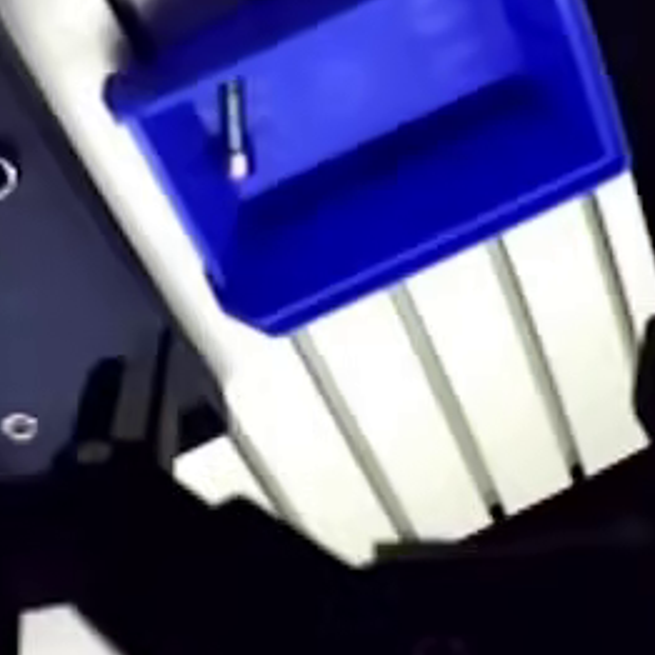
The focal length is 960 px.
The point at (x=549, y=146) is 0.05 m above the tabletop.
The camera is 0.38 m above the tabletop.
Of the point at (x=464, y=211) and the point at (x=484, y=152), the point at (x=484, y=152) is lower.
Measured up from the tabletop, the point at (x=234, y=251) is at 0.02 m.
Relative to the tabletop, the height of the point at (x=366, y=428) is 0.00 m.
